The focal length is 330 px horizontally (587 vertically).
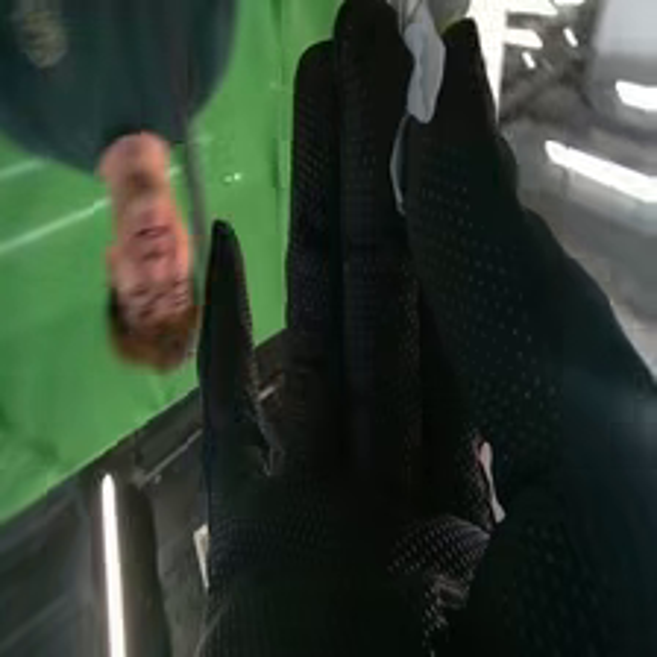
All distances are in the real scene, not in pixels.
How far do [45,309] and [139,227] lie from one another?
75.1cm

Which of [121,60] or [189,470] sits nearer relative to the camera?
[121,60]

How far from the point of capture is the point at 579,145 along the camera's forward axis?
120.12 inches

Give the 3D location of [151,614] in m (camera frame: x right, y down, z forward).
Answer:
(-1.268, 1.137, 2.306)

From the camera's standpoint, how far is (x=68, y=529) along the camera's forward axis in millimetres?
2593

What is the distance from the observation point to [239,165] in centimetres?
136.4

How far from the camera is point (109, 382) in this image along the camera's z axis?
129.0cm

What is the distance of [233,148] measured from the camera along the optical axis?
132.5 cm

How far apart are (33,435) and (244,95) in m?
1.03

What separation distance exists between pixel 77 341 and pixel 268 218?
78.5 cm

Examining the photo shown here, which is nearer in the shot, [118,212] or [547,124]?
[118,212]

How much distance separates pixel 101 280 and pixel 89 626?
6.321 ft

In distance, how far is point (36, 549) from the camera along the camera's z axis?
2.45m

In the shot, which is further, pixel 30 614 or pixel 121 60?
pixel 30 614

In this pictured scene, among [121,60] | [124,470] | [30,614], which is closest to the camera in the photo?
[121,60]

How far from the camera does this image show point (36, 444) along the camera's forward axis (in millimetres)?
1188

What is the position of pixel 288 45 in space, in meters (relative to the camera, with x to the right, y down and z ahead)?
(-0.171, -0.632, 1.320)

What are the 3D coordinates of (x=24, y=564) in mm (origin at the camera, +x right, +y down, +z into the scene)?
(-2215, 967, 2378)

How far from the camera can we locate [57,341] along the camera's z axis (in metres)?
1.15

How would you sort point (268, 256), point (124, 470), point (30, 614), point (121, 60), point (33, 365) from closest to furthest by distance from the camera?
point (121, 60) < point (33, 365) < point (268, 256) < point (30, 614) < point (124, 470)

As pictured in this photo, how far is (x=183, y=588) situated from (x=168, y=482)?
63.1 cm

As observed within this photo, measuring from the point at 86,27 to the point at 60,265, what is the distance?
2.376ft

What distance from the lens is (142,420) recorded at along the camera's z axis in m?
1.42
